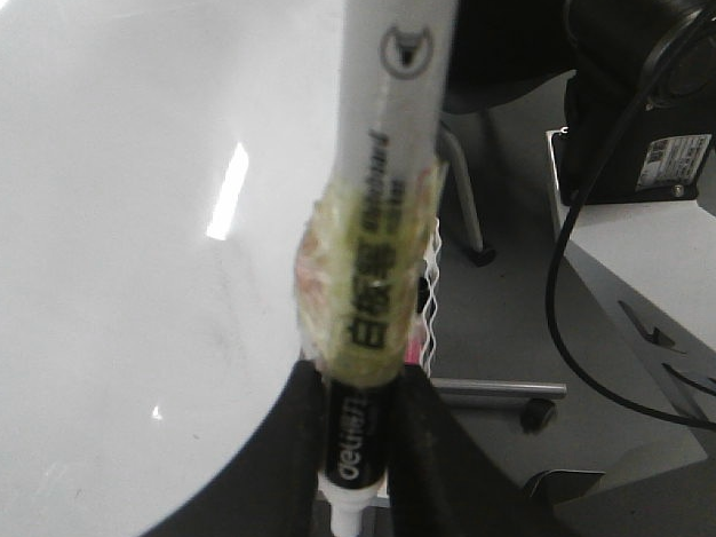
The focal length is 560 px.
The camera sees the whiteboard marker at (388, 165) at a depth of 0.09 metres.
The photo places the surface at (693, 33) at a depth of 0.29 metres.
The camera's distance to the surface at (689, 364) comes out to 0.42 metres.
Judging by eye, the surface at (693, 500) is 0.43 metres from the camera.
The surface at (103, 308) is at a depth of 0.23 metres.
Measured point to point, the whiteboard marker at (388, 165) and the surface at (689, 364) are 0.42 metres apart.
